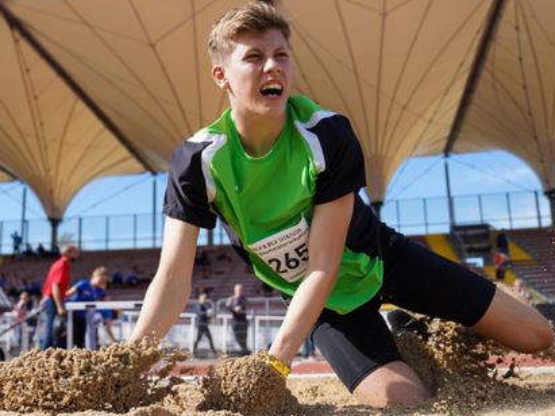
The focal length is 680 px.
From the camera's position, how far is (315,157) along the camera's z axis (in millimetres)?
3099

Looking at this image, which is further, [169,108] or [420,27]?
[169,108]

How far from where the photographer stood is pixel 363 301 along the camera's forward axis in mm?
3656

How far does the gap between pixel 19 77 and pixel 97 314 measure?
19.8 m

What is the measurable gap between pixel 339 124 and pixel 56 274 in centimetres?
809

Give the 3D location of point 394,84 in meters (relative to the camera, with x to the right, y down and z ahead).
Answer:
(4.74, -4.99, 27.36)

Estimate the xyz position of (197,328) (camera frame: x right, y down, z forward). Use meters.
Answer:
(-1.54, 2.33, 13.12)

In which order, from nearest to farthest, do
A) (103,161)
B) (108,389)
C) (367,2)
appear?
(108,389)
(367,2)
(103,161)

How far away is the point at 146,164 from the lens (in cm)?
3948

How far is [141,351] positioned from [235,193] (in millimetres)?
836

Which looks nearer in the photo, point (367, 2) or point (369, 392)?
point (369, 392)

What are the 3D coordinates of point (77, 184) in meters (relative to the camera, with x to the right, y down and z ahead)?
(-11.48, -1.35, 39.35)

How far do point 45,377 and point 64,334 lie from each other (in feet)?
26.9

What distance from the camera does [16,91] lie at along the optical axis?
29.2m

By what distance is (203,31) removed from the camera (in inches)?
979

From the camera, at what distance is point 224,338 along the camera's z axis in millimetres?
12742

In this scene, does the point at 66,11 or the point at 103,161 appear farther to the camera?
the point at 103,161

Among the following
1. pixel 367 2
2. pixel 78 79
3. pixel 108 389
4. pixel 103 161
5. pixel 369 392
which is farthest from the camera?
pixel 103 161

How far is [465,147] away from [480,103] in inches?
274

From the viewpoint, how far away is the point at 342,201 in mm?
3146

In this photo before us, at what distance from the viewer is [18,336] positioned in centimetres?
1455

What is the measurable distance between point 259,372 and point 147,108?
91.6 ft

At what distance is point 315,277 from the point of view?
3063 mm
